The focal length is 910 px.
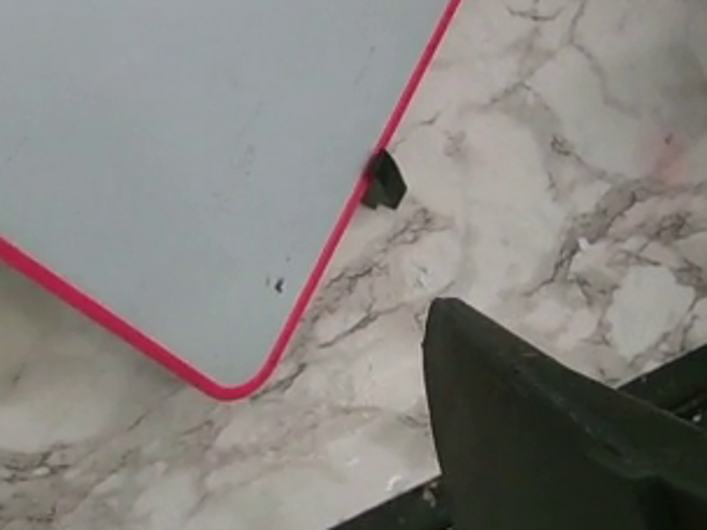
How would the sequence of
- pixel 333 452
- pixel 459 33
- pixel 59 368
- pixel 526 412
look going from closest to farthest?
pixel 526 412 < pixel 59 368 < pixel 333 452 < pixel 459 33

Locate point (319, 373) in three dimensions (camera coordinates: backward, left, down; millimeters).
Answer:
(-420, 16, 49)

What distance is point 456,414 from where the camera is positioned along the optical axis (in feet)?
0.433

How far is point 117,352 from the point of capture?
382 millimetres

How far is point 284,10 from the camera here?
35.2cm

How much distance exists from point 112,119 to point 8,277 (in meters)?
0.106

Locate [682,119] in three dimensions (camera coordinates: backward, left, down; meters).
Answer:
(-0.522, -0.177, -0.080)

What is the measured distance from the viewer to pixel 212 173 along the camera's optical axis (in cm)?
33.8

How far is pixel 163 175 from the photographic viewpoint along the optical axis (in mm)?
321

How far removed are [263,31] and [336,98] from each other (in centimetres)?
5.0

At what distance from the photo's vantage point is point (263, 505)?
1.324 ft

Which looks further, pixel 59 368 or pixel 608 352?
pixel 608 352

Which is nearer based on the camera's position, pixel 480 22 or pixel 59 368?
pixel 59 368

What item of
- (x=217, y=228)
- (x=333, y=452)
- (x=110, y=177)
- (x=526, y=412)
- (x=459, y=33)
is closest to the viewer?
(x=526, y=412)

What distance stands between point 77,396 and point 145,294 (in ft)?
0.254

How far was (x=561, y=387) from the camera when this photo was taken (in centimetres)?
10.9

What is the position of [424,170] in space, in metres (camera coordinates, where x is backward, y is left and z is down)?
(-0.452, -0.033, -0.046)

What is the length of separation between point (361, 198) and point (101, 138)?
15.9 centimetres

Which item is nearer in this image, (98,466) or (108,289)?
(108,289)

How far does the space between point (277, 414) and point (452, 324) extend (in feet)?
0.936

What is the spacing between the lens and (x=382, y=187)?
0.409 m

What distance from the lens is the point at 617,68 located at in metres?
0.507

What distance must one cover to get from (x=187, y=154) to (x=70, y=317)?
0.098 m
